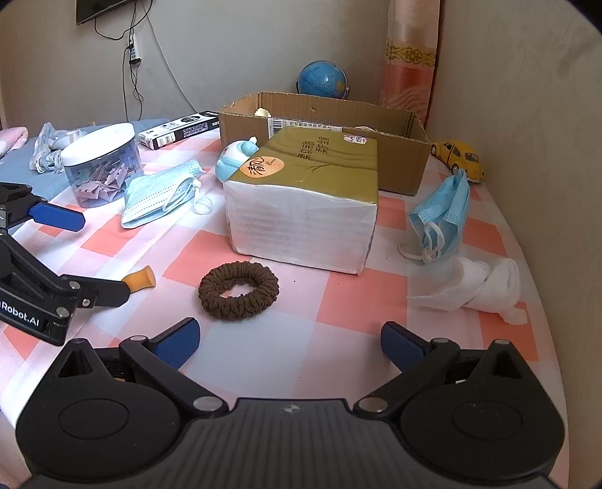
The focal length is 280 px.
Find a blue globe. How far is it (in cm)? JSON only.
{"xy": [323, 78], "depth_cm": 90.7}
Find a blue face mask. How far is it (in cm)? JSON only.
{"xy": [437, 219], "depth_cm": 17.6}
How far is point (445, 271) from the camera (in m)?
0.195
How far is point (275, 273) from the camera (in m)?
0.191
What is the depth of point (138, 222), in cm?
22.5
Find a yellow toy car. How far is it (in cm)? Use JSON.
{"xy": [454, 153], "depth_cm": 34.1}
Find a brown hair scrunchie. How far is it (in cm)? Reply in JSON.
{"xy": [226, 275], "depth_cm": 17.2}
